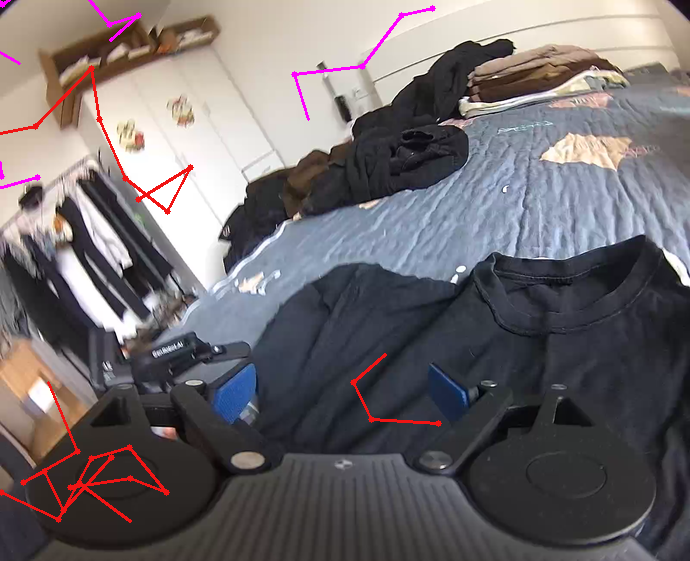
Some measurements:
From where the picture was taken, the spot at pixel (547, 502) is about 0.04m away.
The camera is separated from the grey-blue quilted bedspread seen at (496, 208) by 0.47m.
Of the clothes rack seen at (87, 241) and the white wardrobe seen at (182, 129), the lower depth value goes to the clothes rack.
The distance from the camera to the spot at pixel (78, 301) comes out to 1.60m.
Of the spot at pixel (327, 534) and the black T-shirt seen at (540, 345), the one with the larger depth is the black T-shirt seen at (540, 345).
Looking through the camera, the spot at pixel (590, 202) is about 0.35m away.
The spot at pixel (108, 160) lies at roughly 1.66m from the camera.
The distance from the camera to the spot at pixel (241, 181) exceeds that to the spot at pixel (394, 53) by 0.87m.
